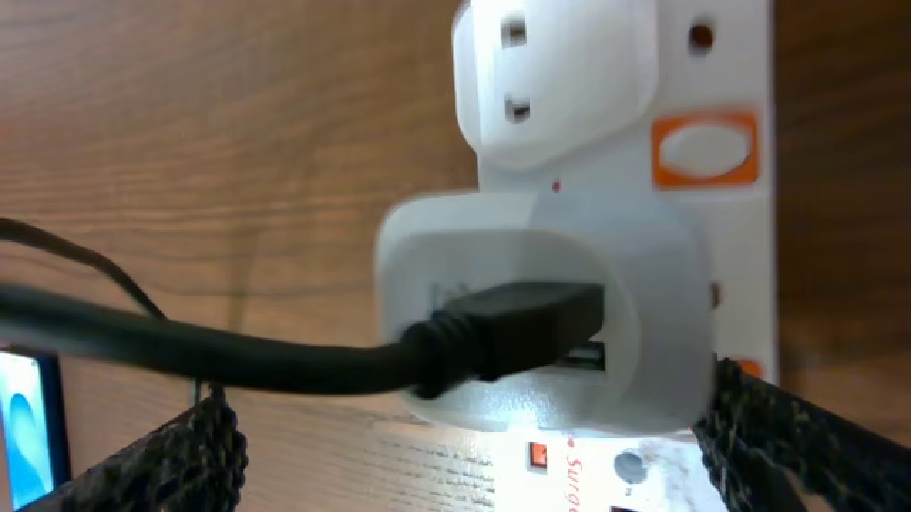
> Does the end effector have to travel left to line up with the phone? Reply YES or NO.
YES.
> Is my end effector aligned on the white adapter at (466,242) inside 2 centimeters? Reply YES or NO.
NO.
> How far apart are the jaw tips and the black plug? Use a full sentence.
The black plug is located 5 centimeters from the end effector's fingertips.
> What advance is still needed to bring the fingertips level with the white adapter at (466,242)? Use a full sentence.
For the fingertips to be even with the white adapter at (466,242), the arm must advance 1 centimeter.
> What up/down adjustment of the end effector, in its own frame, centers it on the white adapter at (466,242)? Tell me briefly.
You'd move 4 centimeters up.
